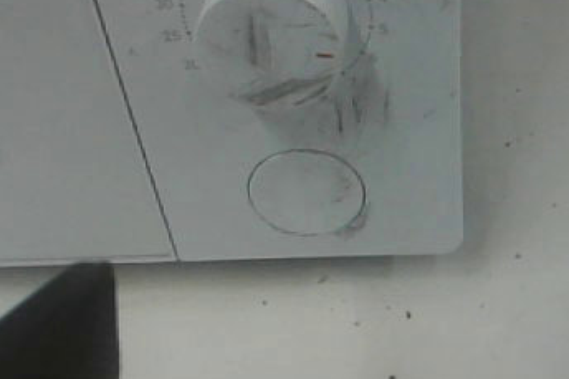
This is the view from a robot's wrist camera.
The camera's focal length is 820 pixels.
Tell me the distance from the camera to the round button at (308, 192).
Estimated at 248 millimeters.
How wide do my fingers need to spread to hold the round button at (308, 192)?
35 millimeters
